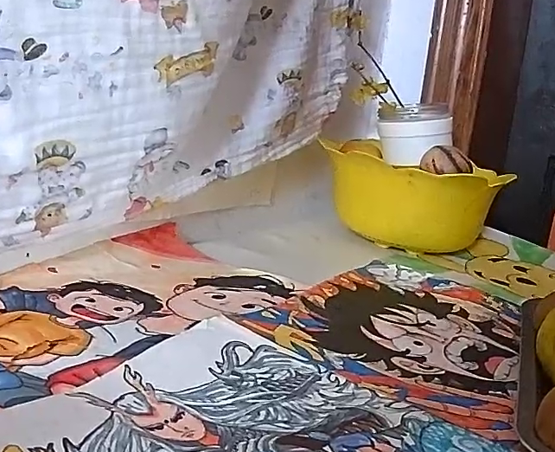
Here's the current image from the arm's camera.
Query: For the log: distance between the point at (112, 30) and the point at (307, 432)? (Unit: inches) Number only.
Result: 11.6
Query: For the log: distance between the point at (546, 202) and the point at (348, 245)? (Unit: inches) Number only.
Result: 18.5
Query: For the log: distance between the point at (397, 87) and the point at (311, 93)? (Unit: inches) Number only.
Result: 8.3
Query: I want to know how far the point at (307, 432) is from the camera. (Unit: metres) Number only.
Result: 0.299
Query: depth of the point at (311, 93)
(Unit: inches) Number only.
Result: 27.2
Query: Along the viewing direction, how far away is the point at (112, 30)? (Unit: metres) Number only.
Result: 0.420
